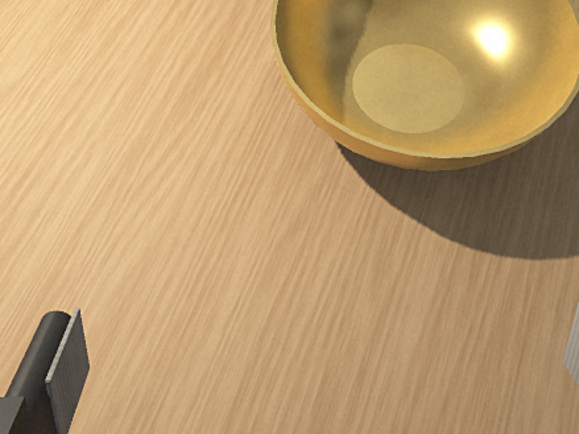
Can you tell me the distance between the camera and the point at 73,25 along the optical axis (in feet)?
1.553

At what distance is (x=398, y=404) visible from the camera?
35.7cm

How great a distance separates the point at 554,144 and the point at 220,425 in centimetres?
28.3

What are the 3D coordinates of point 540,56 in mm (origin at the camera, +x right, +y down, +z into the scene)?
(165, -106, 427)

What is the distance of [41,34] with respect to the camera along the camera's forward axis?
0.469 m

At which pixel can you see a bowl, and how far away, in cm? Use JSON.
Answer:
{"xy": [426, 42], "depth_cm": 46.8}

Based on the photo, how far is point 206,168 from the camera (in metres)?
0.421

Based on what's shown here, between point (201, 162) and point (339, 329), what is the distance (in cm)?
14.2

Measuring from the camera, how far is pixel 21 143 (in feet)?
1.399

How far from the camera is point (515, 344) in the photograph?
374 mm

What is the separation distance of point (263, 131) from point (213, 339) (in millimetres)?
146

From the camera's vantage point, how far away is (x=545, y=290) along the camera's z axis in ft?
1.278

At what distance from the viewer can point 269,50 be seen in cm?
46.7

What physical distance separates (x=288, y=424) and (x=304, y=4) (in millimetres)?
271

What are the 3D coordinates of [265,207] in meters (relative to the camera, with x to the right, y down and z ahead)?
(-0.015, -0.006, 0.410)
